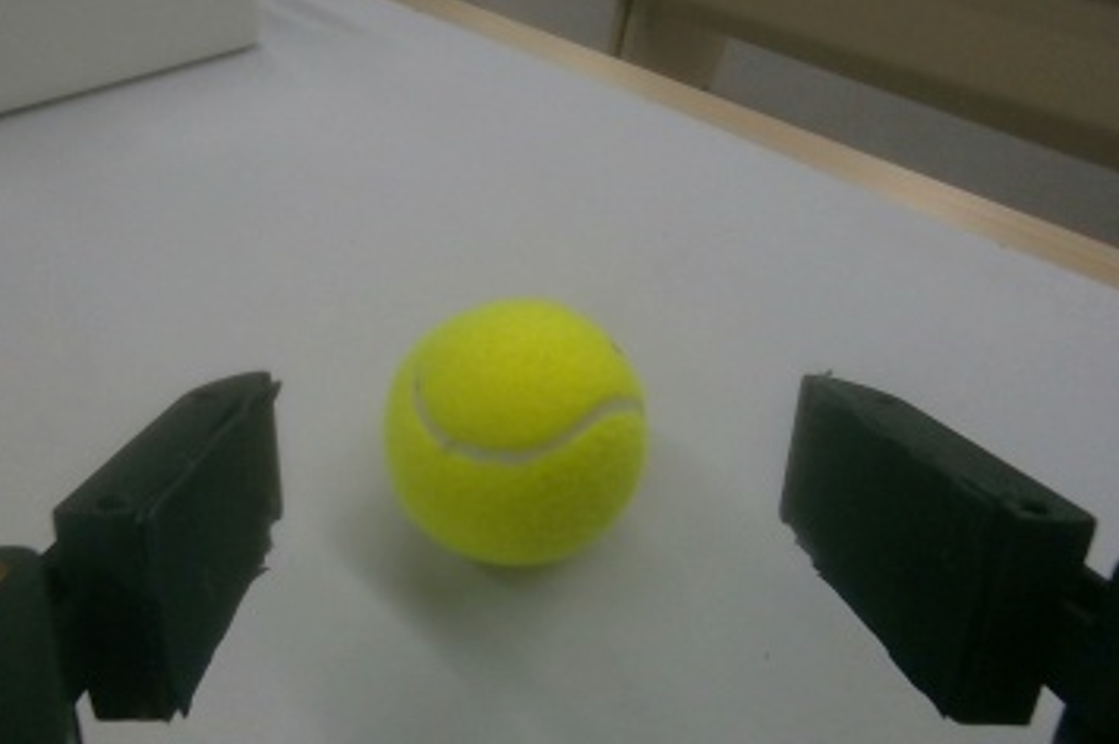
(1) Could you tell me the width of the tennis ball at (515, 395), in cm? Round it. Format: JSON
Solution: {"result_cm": 6}
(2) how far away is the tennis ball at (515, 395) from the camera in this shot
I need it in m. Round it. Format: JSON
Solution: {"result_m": 0.15}
